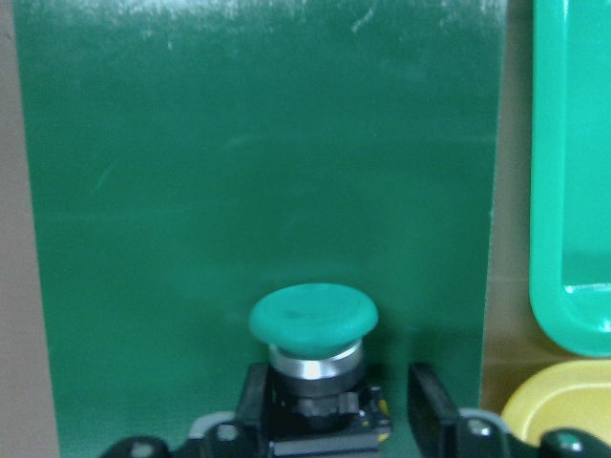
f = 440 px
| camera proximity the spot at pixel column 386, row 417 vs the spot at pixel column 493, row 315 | the spot at pixel column 386, row 417 |
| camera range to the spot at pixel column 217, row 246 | 0.14 meters |
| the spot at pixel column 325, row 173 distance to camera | 0.14 meters |
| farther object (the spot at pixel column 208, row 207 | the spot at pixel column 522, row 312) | the spot at pixel column 522, row 312 |
